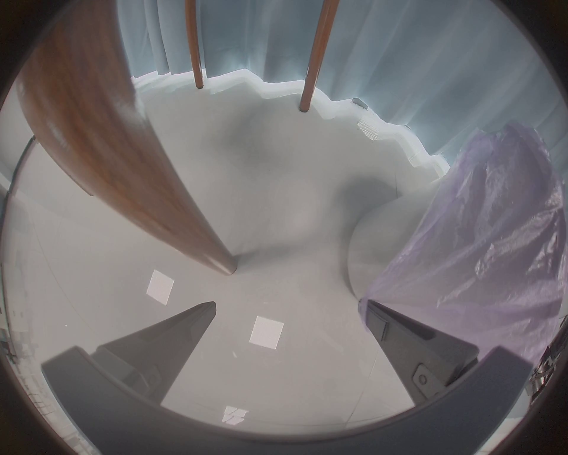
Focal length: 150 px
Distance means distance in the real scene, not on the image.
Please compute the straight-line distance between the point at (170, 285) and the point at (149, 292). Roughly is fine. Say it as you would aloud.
Two inches.
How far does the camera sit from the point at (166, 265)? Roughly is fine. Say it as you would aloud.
Nine inches.
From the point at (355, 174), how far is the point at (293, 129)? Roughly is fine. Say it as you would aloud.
Seven inches.
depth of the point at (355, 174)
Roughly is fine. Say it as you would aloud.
Thirteen inches.
